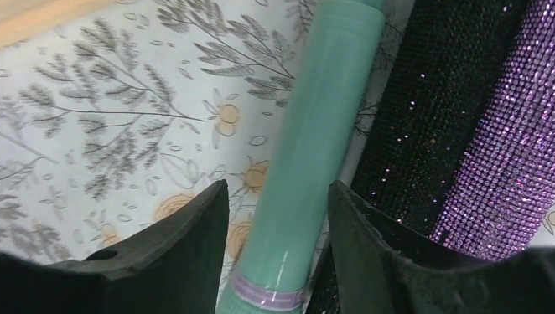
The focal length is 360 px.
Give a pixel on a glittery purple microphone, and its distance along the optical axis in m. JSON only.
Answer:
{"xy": [541, 90], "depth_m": 0.134}

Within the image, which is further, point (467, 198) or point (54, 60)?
point (54, 60)

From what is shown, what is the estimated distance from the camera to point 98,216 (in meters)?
0.224

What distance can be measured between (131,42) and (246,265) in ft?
0.451

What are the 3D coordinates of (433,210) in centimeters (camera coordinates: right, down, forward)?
(6.6, 2.3, 15.4)

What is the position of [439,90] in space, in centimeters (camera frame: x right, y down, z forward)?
(6.4, -2.7, 14.2)

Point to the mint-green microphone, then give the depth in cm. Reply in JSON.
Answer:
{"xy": [314, 123], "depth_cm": 15.8}

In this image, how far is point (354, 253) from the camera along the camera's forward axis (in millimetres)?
97

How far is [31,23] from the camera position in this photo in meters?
0.196

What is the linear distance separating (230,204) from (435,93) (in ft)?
0.396

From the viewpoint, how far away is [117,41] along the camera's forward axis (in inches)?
8.01

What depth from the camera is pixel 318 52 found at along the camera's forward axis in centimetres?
15.6

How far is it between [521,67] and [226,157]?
0.143 m

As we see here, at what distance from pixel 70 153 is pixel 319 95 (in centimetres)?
16.0

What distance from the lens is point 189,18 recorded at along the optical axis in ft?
0.633

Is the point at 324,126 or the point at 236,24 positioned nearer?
the point at 324,126

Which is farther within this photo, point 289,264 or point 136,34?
point 136,34

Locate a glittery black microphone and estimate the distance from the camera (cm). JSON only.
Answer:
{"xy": [440, 73], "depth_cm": 14.0}

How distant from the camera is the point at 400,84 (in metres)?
0.147

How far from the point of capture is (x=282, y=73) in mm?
188
